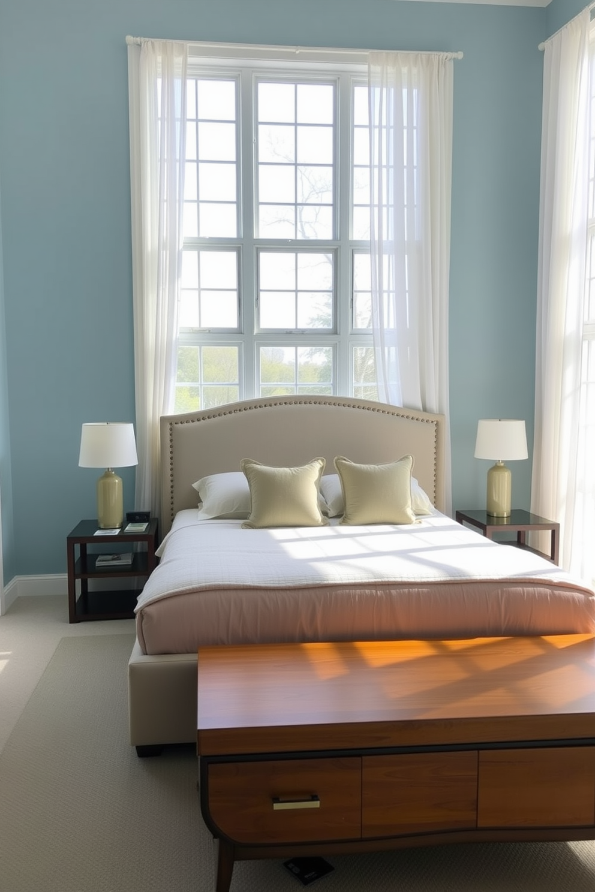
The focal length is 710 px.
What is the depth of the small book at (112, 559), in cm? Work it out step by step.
Endpoints: (95, 561), (133, 558)
Real size ~ 22.4 cm
Size in pixels = sqrt((133 - 95)**2 + (561 - 558)**2) = 38 px
Distance from the camera = focal length * real size / size in pixels = 710 * 22.4 / 38 = 418.5 cm
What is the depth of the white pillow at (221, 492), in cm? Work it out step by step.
Endpoints: (192, 486), (248, 486)
Real size ~ 31.2 cm
Size in pixels = 248 - 192 = 56 px
Distance from the camera = focal length * real size / size in pixels = 710 * 31.2 / 56 = 395.6 cm
